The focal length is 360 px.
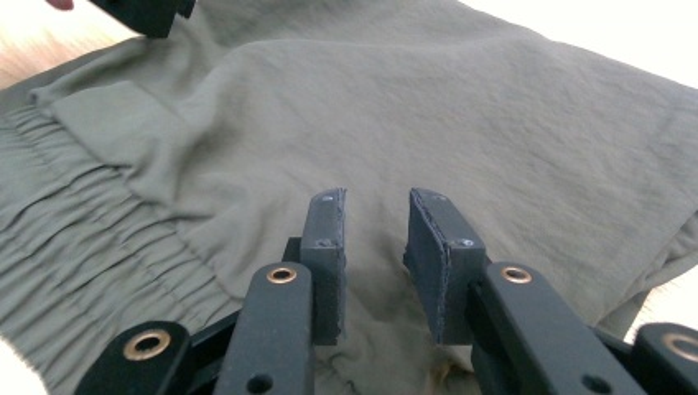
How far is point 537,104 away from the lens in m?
0.170

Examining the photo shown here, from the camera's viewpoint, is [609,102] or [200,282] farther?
[609,102]

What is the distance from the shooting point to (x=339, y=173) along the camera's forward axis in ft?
0.508

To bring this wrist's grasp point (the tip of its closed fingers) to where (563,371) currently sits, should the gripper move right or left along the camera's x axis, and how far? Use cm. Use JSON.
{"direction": "right", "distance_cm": 2.0}

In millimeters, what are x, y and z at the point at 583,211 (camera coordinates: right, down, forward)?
(89, 5, 134)

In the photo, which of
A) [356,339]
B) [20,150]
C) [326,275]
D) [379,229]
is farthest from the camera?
[20,150]

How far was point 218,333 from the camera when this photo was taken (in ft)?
0.199

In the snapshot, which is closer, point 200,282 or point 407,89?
point 200,282

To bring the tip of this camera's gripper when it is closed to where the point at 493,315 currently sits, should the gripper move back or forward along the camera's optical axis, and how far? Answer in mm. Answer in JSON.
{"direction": "back", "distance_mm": 51}

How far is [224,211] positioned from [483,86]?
0.136 meters

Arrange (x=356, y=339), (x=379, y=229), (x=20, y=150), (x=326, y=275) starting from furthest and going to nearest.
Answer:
(x=20, y=150) → (x=379, y=229) → (x=356, y=339) → (x=326, y=275)

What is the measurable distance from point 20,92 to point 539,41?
0.880 ft

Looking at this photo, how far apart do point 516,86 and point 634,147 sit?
5.8cm

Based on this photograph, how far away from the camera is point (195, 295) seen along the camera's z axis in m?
0.114

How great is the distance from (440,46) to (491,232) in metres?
0.119

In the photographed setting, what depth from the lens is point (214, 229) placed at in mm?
132

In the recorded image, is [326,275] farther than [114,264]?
No

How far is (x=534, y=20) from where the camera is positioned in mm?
232

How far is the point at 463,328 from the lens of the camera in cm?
7.4

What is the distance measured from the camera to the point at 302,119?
0.174m

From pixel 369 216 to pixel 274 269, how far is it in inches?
2.84

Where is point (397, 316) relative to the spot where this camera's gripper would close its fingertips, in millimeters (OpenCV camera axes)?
(7, 31, 1)

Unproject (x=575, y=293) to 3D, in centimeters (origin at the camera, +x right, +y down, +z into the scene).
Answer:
(7.1, 3.0, 11.2)

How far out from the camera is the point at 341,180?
152mm

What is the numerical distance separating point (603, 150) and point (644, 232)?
48mm

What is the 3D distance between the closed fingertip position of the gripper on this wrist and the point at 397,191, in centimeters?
3.6

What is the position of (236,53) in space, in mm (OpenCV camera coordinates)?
(-61, -79, 195)
